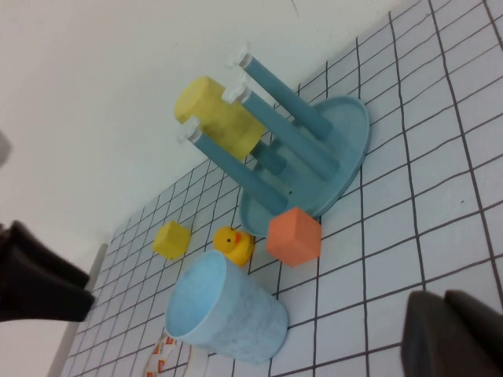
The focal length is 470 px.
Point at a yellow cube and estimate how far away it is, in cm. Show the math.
Pixel: (171, 239)
Opposite edges: (164, 256), (179, 225)
Size in the image = √((179 - 164)² + (256 - 225)²) = 34 px
Actual size ≈ 4.3 cm
Depth = focal length · actual size / size in the image = 470 · 4.3 / 34 = 59.4 cm
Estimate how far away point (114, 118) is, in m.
0.666
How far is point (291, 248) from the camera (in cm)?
38.4
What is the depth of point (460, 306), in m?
0.103
